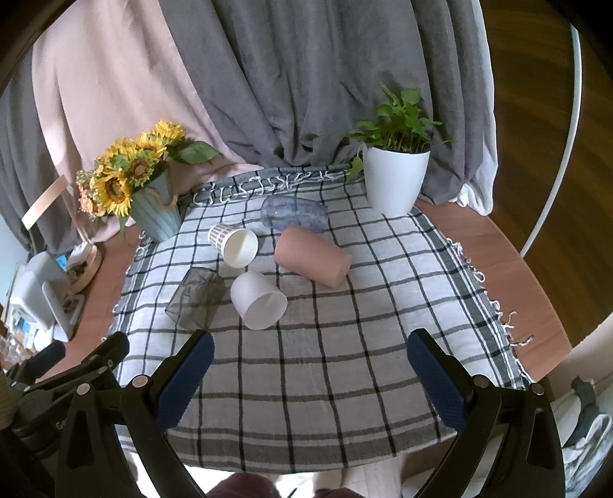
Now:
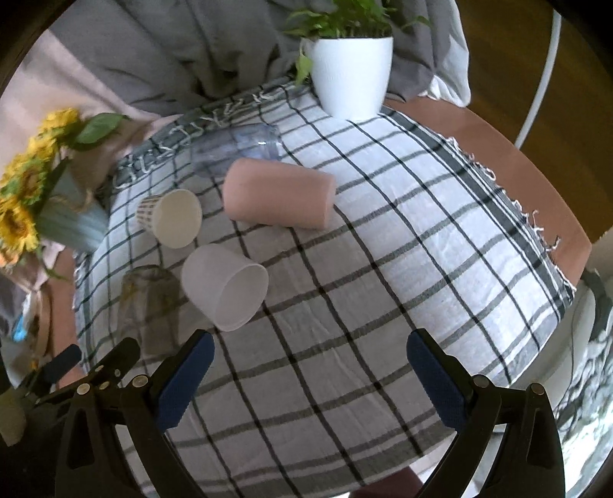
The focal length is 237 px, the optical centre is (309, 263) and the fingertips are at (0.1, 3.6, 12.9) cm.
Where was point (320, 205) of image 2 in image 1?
[333, 271]
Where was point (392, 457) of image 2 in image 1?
[321, 455]
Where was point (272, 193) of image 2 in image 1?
[306, 254]
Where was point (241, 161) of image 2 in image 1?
[294, 226]
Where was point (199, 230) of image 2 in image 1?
[252, 261]
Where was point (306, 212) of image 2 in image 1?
[324, 274]
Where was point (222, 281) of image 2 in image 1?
[255, 296]
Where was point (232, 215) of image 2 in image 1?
[277, 260]
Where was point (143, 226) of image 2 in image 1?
[213, 243]
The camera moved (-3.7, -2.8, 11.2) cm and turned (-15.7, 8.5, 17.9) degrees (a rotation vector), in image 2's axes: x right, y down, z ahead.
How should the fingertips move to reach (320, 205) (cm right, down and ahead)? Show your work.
Match in image 1: (333, 271)
Lens distortion: small
With the camera's turn undone = (333, 271) rotated by (15.7, -8.5, -17.9) degrees = (289, 203)
Disparity in x = 289 − 320 = -31 px
Pixels from centre = 289 − 309 = -20 px
Depth = (focal length × move right − pixels from centre × move ahead) / disparity = (237 × (-3.7) − (-20) × 11.2) / (-31) = (-876.9 − (-224)) / (-31) = -652.9 / (-31) = 21.1 cm
Right of the camera = (x − centre x) × depth / focal length = (320 − 309) × 21.1 / 237 = 1.0 cm
Down from the camera = (y − centre y) × depth / focal length = (205 − 263) × 21.1 / 237 = -5.2 cm
From the fingertips = (right, down, depth) − fingertips = (1.0, -5.2, 21.1) − (0.1, 3.6, 12.9) = (0.9, -8.8, 8.2) cm
Would closing now pinch that exact spot? no
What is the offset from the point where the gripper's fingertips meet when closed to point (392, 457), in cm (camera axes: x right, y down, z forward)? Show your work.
Match in image 1: (321, 455)
Lens distortion: too large to triangulate
Depth ≈ 15.1 cm
Right of the camera ≈ 7.5 cm
Down from the camera ≈ 17.8 cm
From the fingertips = (right, down, depth) − fingertips = (7.5, 17.8, 15.1) − (0.1, 3.6, 12.9) = (7.4, 14.2, 2.2) cm
Would closing now pinch that exact spot? no
